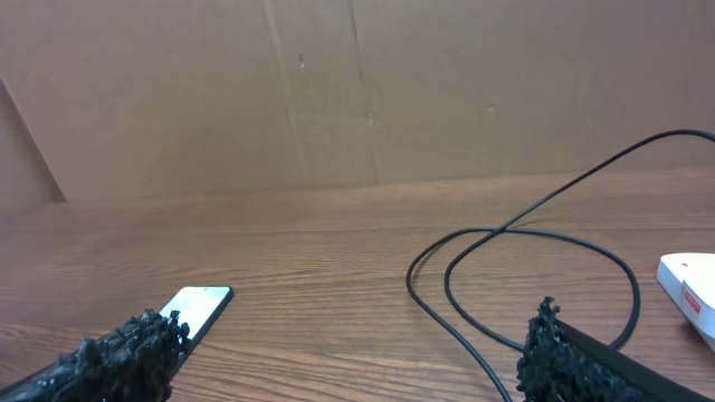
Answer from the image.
- Please say distance from gripper finger tip until the white adapter. Report lengths in mm. Number only.
= 301
